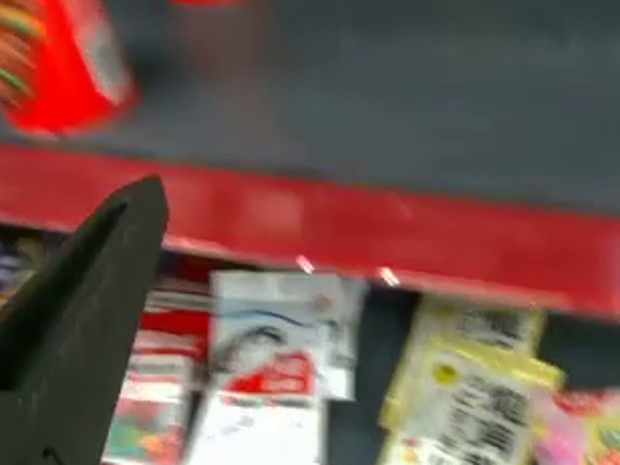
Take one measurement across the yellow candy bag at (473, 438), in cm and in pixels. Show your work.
Physical size ≈ 12.1 cm
Edge pixels: (406, 409), (528, 463)
Size in the image = √((528 − 406)² + (463 − 409)²) = 133 px
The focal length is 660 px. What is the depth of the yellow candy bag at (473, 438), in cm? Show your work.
Depth = focal length × physical size / size in the image = 660 × 12.1 / 133 = 60.0 cm
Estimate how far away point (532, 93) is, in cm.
32.0
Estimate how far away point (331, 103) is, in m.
0.330
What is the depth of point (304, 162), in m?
0.294
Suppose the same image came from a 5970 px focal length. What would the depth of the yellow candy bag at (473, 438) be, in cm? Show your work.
Depth = focal length × physical size / size in the image = 5970 × 12.1 / 133 = 543.1 cm
